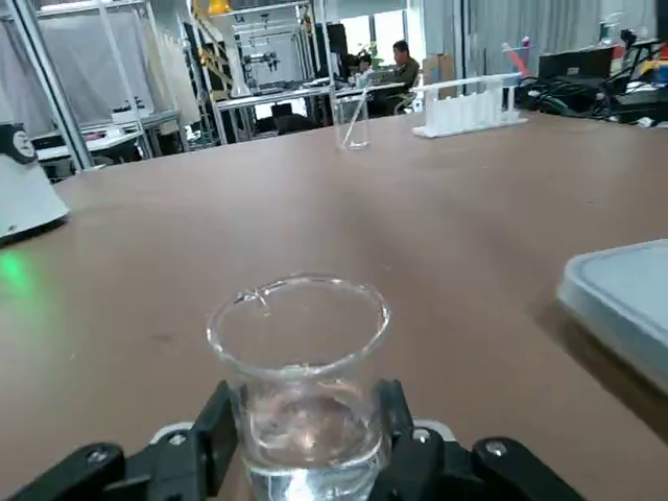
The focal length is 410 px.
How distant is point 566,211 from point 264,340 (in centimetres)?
30.9

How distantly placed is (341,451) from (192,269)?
28.8 cm

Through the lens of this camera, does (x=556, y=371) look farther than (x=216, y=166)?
No

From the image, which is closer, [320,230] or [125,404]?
[125,404]

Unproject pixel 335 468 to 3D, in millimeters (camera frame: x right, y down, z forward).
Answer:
(0, 71, 133)

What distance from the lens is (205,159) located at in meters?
1.051

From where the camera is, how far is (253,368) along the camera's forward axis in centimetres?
14.3

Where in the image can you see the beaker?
(301, 370)

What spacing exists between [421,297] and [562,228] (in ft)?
0.535

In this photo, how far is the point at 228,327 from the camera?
0.889 ft

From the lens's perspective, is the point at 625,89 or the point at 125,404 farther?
the point at 625,89

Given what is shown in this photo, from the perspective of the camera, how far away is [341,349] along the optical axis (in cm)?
23.0

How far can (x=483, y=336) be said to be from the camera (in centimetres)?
23.0

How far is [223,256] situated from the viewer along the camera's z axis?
0.402 m

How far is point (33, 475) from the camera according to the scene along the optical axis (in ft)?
0.609

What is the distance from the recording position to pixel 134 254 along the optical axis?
448 mm

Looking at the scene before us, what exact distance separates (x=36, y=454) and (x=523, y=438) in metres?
0.228

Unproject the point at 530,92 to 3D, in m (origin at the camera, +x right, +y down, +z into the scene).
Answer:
(0.476, -0.390, 0.978)
